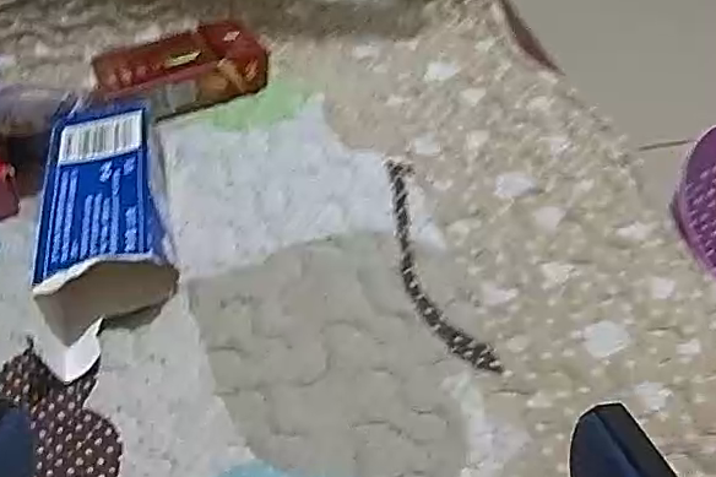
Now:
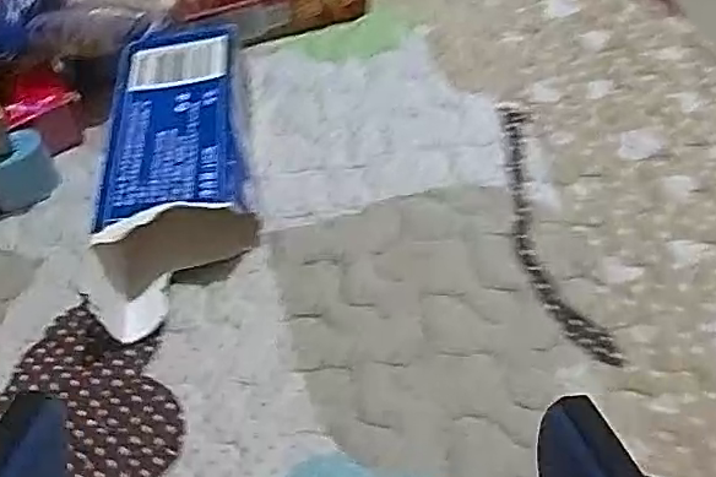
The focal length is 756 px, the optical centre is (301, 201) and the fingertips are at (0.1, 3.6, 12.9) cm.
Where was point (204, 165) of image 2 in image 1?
[126, 224]
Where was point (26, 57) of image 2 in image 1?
out of view
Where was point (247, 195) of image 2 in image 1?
[165, 248]
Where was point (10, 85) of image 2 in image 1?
out of view
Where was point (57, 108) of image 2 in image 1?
out of view
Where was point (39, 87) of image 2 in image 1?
out of view
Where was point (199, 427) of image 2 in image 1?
[135, 447]
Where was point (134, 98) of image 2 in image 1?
[63, 169]
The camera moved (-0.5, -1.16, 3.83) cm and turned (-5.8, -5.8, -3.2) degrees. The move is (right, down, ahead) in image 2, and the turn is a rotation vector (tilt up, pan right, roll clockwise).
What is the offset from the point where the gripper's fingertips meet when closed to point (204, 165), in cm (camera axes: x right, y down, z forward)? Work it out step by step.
Match in image 1: (126, 224)
Lens distortion: small
Corrected for the turn = (126, 224) rotated by (5.8, 5.8, 3.2) degrees = (206, 140)
Disparity in y = 140 − 165 = -25 px
Pixels from centre = 140 − 201 = -61 px
Depth = (focal length × move down − pixels from centre × move ahead) / disparity = (756 × (-1.16) − (-61) × 3.83) / (-25) = (-876.96 − (-233.63)) / (-25) = -643.33 / (-25) = 25.7 cm
Right of the camera = (x − centre x) × depth / focal length = (204 − 301) × 25.7 / 756 = -3.3 cm
Down from the camera = (y − centre y) × depth / focal length = (165 − 201) × 25.7 / 756 = -1.2 cm
Offset = (right, down, depth) − fingertips = (-3.3, -1.2, 25.7) − (0.1, 3.6, 12.9) = (-3.4, -4.8, 12.8) cm
Would closing now pinch that exact spot? no
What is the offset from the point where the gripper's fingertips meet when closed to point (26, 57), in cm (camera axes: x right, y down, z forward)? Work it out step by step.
Match in image 1: out of view, so can't triangulate
Estimated depth ≈ 30.8 cm
Right of the camera ≈ -11.9 cm
Down from the camera ≈ -6.3 cm
Offset = (right, down, depth) − fingertips = (-11.9, -6.3, 30.8) − (0.1, 3.6, 12.9) = (-12.0, -9.9, 17.9) cm
Would closing now pinch that exact spot? no
